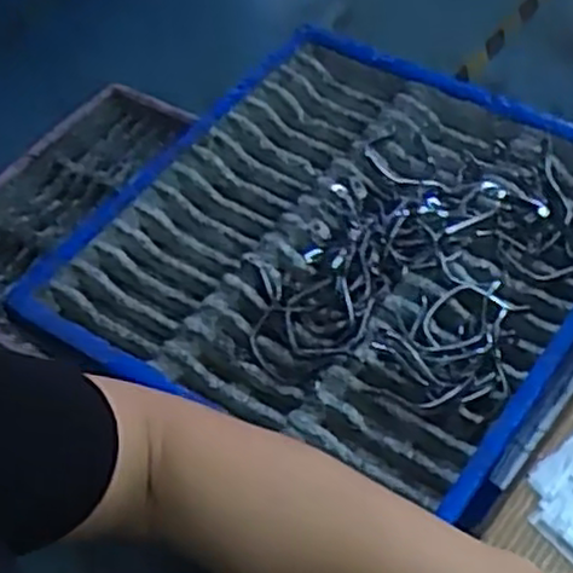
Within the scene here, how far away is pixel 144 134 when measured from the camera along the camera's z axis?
1.759 m

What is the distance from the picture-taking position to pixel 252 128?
3.717ft

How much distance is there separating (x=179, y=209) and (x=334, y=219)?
7.82 inches

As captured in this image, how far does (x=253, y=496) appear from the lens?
0.394 metres

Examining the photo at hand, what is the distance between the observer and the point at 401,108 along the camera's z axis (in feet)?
3.597

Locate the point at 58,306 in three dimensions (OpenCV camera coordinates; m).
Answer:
(-0.249, 0.029, 1.000)

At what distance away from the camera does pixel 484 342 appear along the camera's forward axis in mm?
822

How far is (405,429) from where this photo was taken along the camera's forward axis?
2.704 ft

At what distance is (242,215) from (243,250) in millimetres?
68

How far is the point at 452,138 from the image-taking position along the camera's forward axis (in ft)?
3.568

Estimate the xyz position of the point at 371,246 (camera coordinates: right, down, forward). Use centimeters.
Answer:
(9.6, -4.2, 92.7)

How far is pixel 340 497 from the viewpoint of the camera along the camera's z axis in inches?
15.14

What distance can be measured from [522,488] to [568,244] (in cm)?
46.0

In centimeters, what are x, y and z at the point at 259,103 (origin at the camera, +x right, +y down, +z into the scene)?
(-2.7, -23.0, 114.8)

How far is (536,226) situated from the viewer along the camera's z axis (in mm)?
912
